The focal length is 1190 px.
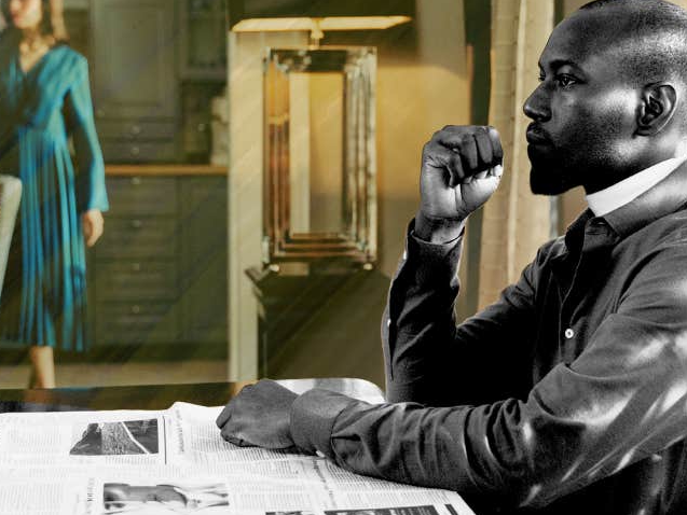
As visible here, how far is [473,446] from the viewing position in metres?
1.03

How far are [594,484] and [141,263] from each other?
3.69 meters

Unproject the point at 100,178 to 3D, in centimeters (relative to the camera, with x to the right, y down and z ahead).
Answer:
(-89, -29, 440)

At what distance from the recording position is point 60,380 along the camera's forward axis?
447 centimetres

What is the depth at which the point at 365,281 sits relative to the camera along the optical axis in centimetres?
397

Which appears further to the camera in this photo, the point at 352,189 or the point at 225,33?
the point at 225,33

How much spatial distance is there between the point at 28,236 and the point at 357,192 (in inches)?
49.5

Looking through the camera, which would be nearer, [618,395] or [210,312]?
[618,395]

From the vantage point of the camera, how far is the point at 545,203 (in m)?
3.17

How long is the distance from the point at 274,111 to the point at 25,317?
1.25 meters

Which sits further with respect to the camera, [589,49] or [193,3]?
[193,3]

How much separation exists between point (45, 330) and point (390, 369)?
10.4ft

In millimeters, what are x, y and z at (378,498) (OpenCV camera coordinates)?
(31, 214, 1068)

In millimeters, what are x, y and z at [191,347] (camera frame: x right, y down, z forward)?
(-586, 346, 4638)

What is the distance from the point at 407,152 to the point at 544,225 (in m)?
1.04

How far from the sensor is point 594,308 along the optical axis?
3.87ft

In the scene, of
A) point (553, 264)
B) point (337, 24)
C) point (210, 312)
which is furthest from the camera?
point (210, 312)

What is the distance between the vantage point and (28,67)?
172 inches

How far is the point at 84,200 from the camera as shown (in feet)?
14.4

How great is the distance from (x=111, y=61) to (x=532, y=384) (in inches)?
150

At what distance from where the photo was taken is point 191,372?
458cm

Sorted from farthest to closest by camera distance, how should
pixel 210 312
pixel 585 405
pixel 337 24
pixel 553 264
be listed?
pixel 210 312, pixel 337 24, pixel 553 264, pixel 585 405

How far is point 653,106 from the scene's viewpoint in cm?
113
